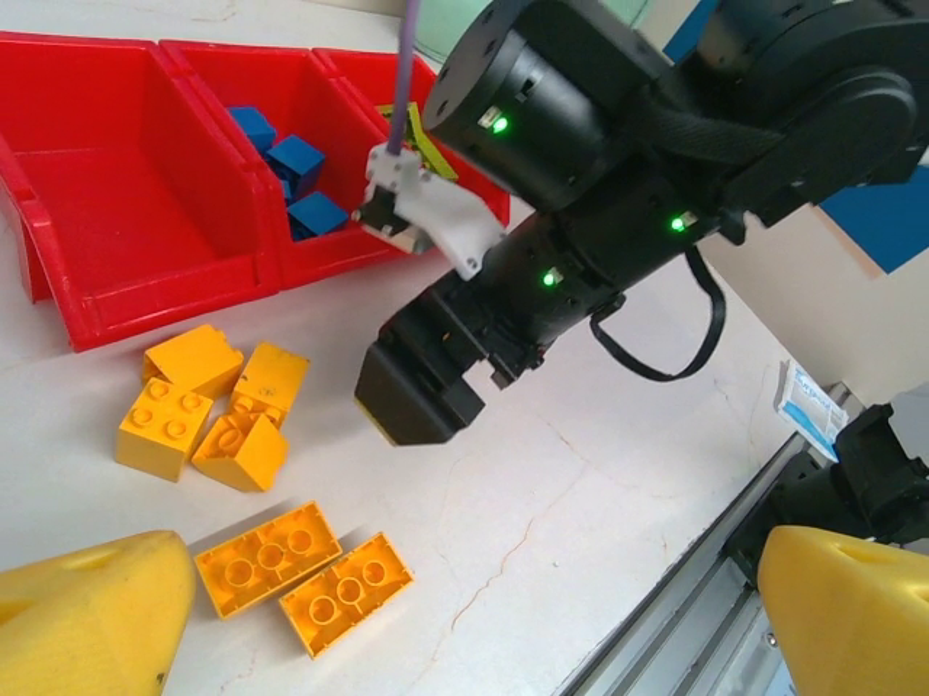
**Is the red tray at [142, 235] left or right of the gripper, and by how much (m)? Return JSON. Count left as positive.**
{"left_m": 0.214}

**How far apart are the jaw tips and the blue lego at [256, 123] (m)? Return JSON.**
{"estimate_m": 0.434}

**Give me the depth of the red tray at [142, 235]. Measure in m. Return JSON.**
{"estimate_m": 0.370}

